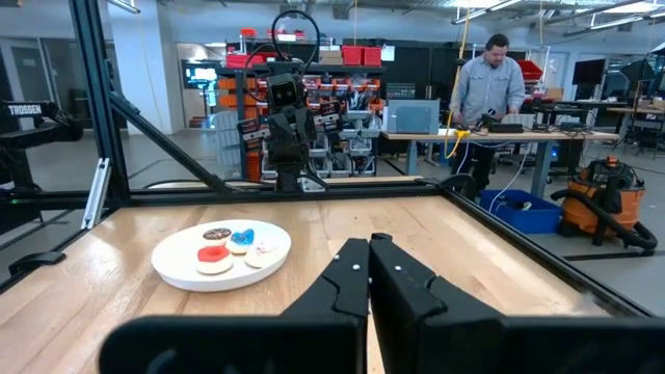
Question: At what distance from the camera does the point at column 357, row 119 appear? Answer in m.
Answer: approximately 2.22 m

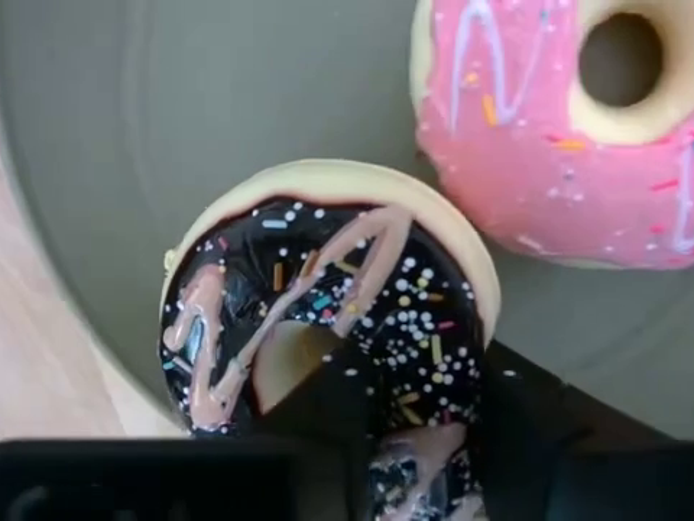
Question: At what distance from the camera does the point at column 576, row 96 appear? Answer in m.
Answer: approximately 0.08 m

